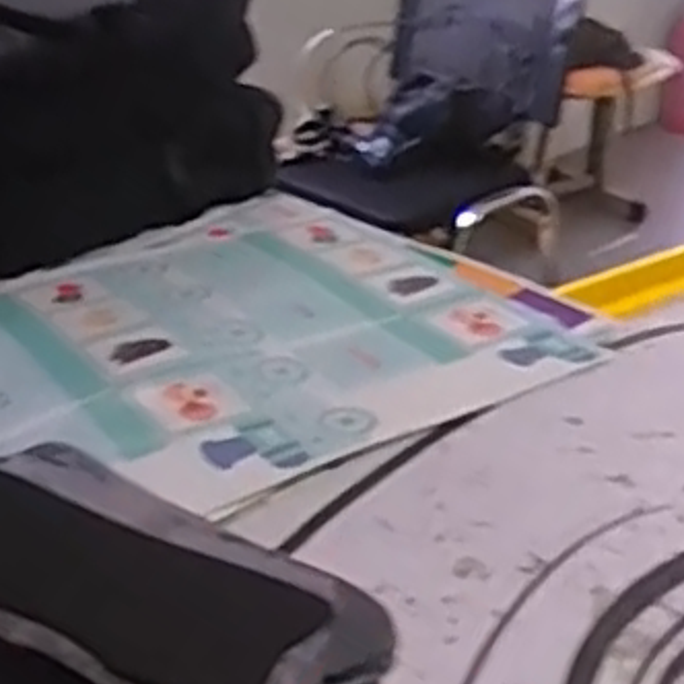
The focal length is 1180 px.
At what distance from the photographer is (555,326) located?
947 millimetres

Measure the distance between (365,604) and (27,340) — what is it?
1.719 feet

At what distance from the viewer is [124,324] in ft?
3.02

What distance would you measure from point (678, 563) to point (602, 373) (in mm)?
226

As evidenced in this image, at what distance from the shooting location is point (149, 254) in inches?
41.66

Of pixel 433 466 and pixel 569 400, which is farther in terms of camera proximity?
pixel 569 400

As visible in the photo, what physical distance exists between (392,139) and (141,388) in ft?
4.64

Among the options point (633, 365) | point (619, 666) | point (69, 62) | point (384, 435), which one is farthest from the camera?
point (69, 62)

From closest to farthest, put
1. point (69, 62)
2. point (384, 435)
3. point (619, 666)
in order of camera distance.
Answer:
point (619, 666) < point (384, 435) < point (69, 62)

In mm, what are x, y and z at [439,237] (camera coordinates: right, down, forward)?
(171, -183, 2089)

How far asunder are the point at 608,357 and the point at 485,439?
0.16 metres

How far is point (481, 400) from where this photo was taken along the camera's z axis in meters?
0.84

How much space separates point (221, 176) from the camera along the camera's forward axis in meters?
1.17

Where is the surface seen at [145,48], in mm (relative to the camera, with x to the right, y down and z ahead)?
(-174, -259, 1035)

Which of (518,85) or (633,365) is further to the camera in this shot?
(518,85)

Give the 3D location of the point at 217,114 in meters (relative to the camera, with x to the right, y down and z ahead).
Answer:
(-0.119, -0.217, 1.122)

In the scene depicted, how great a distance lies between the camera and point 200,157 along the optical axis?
113.0cm

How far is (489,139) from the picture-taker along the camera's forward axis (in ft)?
7.22

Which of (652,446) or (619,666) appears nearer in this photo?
(619,666)

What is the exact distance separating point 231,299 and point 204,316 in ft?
0.14

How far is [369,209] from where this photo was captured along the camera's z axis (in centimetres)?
209.4

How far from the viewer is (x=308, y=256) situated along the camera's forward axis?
1074mm

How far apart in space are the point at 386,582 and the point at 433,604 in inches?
1.22
